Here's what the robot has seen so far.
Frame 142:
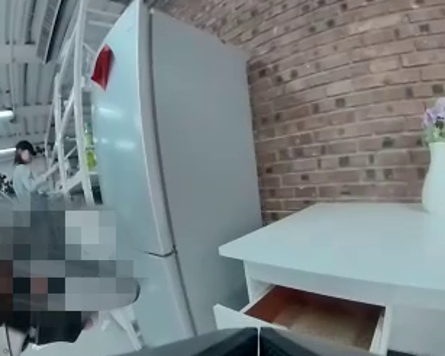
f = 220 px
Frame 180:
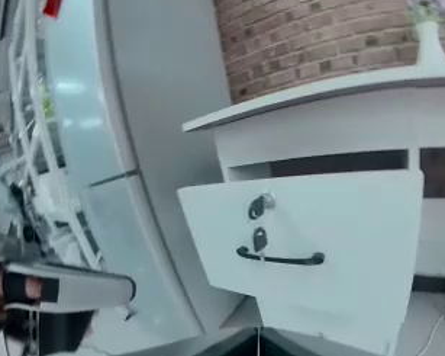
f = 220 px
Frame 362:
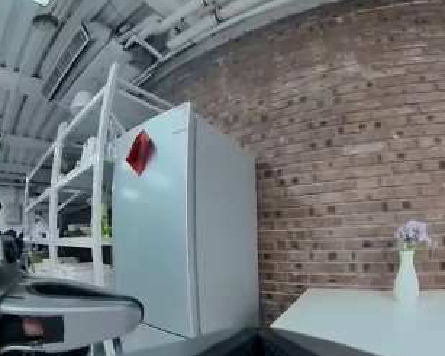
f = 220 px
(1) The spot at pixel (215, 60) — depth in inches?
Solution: about 68.8 inches
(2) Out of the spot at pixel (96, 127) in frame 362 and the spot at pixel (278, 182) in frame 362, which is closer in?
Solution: the spot at pixel (278, 182) in frame 362
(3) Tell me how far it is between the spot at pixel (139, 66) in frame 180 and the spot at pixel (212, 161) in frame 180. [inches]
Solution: about 15.5 inches
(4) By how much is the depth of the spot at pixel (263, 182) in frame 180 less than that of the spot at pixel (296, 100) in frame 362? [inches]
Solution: 39.5 inches
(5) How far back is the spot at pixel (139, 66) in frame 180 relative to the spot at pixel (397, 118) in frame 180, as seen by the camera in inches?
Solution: about 15.5 inches
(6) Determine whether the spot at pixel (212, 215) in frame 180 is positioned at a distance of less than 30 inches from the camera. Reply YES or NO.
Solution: YES
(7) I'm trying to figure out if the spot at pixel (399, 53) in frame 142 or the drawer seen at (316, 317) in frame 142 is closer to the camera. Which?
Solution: the drawer seen at (316, 317) in frame 142
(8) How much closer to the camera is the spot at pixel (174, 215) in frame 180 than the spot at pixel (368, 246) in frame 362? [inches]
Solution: 6.9 inches
